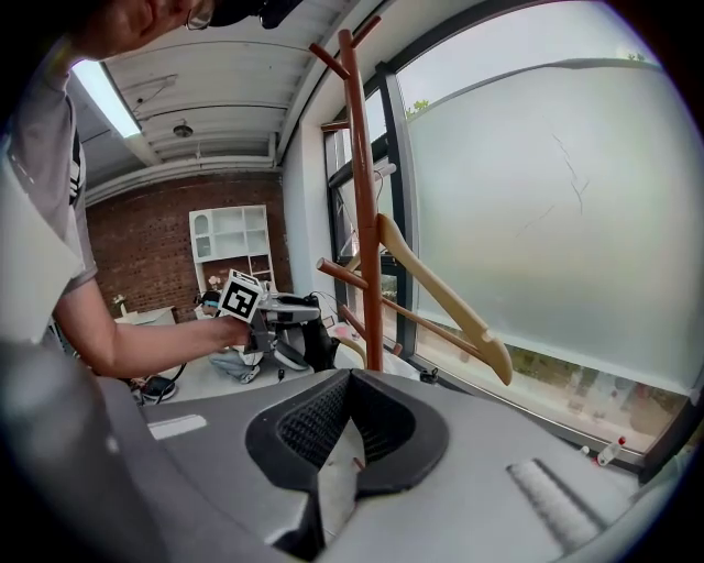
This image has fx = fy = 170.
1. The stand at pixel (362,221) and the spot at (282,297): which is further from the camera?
spot at (282,297)
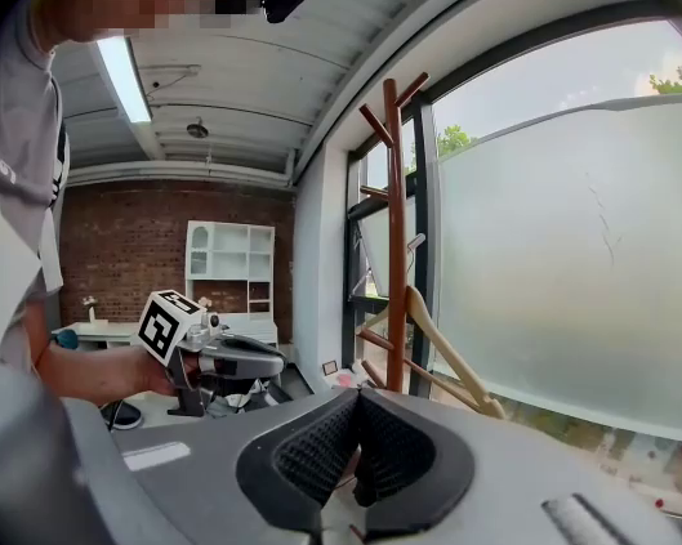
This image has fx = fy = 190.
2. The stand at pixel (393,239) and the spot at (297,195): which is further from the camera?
spot at (297,195)
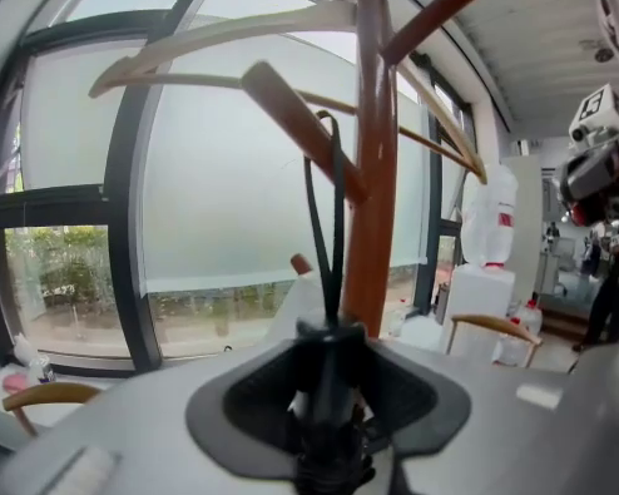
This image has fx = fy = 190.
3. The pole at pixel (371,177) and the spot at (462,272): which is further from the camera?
spot at (462,272)
